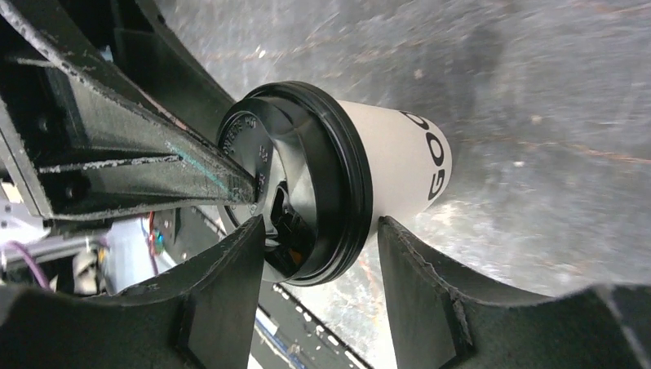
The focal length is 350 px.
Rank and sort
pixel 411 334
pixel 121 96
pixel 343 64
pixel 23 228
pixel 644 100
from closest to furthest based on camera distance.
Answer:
pixel 411 334
pixel 121 96
pixel 644 100
pixel 343 64
pixel 23 228

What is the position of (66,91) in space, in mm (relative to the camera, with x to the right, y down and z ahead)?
(-92, -33, 124)

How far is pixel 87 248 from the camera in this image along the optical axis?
2.810 ft

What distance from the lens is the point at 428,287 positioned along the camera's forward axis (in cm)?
7.7

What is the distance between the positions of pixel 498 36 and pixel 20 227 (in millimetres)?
517

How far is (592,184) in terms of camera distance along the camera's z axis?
0.542 ft

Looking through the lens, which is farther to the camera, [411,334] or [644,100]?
[644,100]

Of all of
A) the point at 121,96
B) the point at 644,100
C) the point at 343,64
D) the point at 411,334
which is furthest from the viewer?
the point at 343,64

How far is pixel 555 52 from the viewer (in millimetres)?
167

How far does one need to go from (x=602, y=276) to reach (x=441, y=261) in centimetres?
12.8

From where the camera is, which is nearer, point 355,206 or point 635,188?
point 355,206

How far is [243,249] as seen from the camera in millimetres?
108

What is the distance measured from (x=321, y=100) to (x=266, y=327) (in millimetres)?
319

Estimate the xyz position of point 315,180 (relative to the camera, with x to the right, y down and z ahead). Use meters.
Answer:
(-0.003, -0.002, 0.122)

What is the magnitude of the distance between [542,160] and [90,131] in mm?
205

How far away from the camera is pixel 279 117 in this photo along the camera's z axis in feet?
0.428

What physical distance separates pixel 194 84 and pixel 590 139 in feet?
0.627

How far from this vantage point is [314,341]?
330 millimetres

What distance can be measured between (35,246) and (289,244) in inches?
32.53

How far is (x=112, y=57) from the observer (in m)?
0.166

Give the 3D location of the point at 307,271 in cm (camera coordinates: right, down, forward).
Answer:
(-0.7, 3.3, 13.4)

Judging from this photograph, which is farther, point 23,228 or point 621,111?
point 23,228

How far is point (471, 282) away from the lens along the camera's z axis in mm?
79
